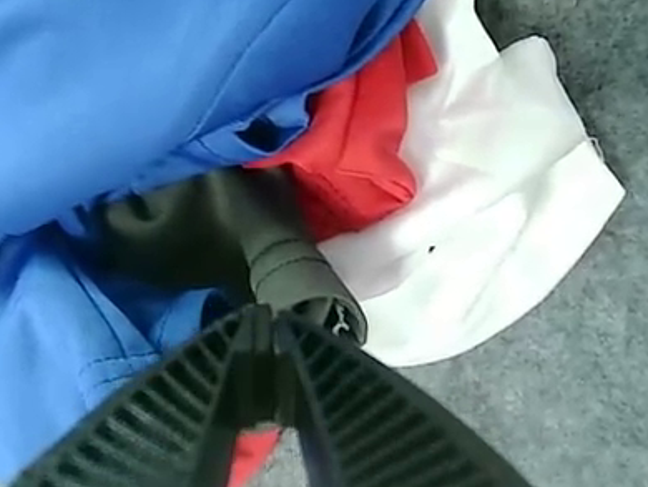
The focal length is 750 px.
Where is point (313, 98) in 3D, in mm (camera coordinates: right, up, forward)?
(-3, 38, 195)

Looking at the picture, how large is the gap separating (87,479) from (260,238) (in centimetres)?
11.7

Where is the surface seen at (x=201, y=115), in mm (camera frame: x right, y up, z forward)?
(-29, 30, 174)

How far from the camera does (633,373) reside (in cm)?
24.9

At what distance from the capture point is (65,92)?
18.7 centimetres

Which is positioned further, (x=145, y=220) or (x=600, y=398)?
(x=600, y=398)

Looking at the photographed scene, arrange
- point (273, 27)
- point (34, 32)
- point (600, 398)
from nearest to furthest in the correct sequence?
1. point (273, 27)
2. point (34, 32)
3. point (600, 398)

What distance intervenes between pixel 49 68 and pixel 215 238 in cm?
6.6

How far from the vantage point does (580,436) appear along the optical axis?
25.4 centimetres

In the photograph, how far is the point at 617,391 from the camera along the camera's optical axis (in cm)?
25.1

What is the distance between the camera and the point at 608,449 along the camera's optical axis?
0.252 meters

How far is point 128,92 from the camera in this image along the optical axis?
179 millimetres

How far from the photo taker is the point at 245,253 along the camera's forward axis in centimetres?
21.4

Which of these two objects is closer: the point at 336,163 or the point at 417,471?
the point at 417,471

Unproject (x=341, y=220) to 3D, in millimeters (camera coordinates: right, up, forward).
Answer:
(5, 7, 223)

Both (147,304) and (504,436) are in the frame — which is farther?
(504,436)

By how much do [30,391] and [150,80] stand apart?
0.294 feet

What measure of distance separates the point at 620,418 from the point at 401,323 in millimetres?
78

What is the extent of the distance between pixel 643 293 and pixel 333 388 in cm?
17.0

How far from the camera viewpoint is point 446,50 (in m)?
0.222

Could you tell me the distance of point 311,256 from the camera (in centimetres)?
19.8

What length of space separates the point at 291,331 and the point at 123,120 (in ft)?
0.270

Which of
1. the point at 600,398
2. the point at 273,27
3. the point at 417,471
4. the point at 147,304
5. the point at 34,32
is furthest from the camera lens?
the point at 600,398
